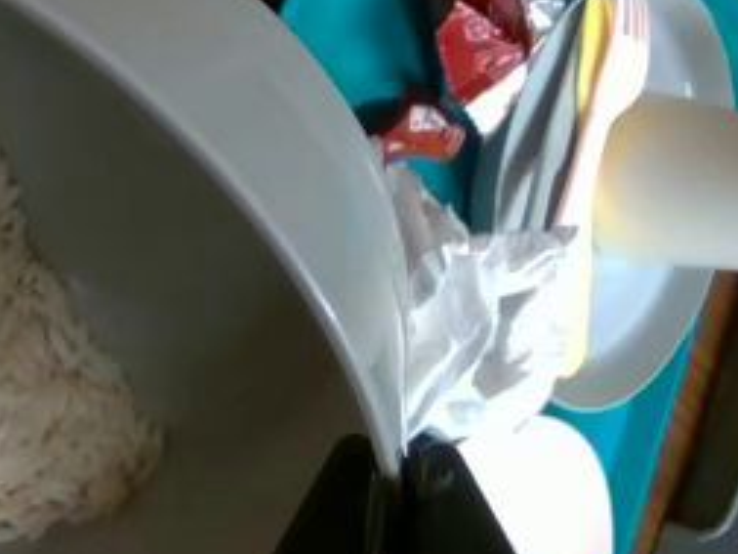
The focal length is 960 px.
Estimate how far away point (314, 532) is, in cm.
7.2
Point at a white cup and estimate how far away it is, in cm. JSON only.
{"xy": [721, 180], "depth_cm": 36.5}
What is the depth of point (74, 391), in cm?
13.7
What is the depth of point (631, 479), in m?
0.454
